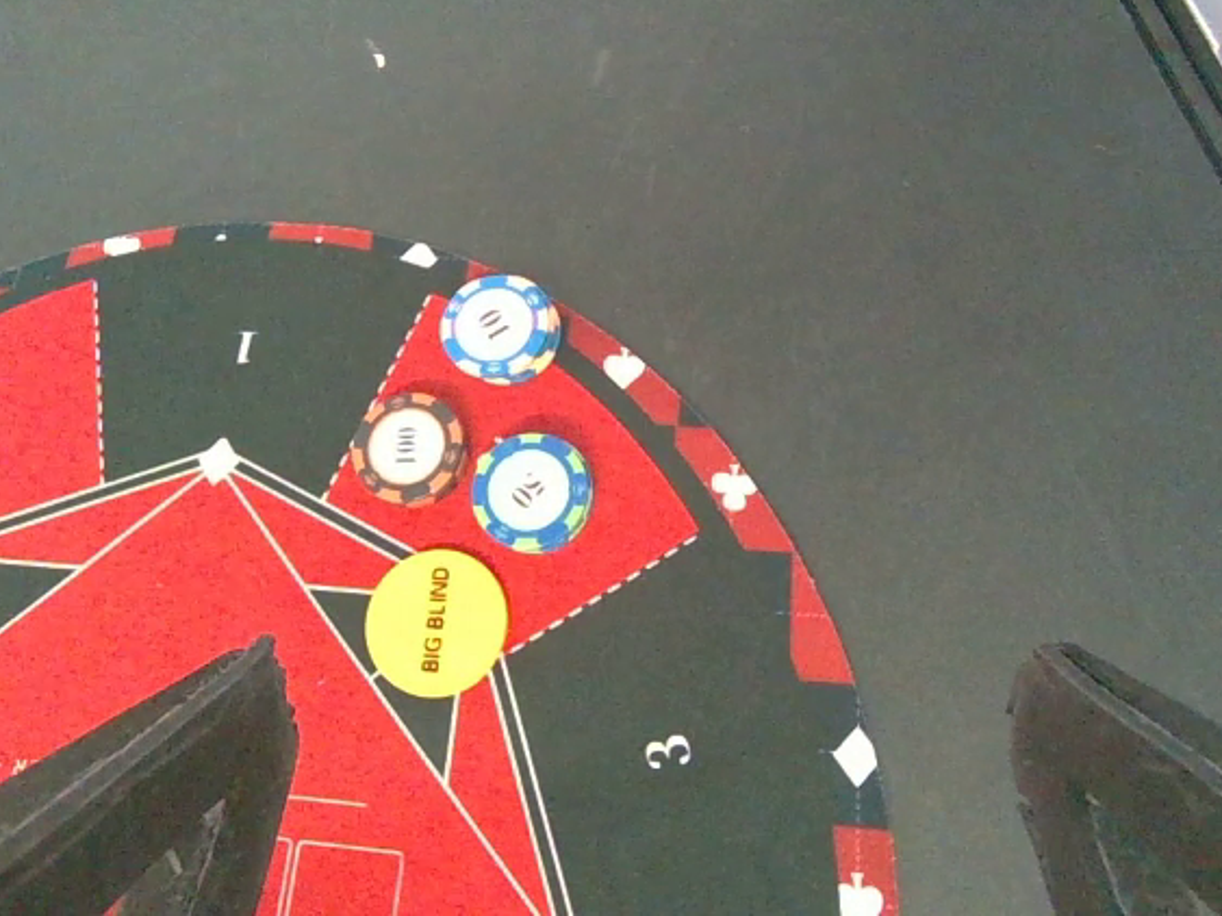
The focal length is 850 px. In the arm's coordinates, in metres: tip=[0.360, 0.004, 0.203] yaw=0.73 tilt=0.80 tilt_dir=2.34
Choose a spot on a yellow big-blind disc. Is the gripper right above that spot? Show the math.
Yellow big-blind disc: pixel (439, 611)
Going straight down, the gripper lands at: (673, 700)
Offset right in the picture ≈ -0.078 m
Offset up in the picture ≈ 0.028 m
Picture right, in the arm's axes = (cos(yaw), sin(yaw)) = (cos(0.73), sin(0.73)) = (0.745, 0.667)
Picture up, in the arm's axes = (-sin(yaw), cos(yaw)) = (-0.667, 0.745)
Move = offset right × picture right + offset up × picture up = -0.078 × (0.745, 0.667) + 0.028 × (-0.667, 0.745) = (-0.077, -0.031) m
Target = tip + move = (0.360, 0.004) + (-0.077, -0.031) = (0.283, -0.027) m
Length of the move = √((-0.077)² + (-0.031)²) = 0.083 m
Lined up (within 0.02 m)? 0.083 ≥ 0.02, so no
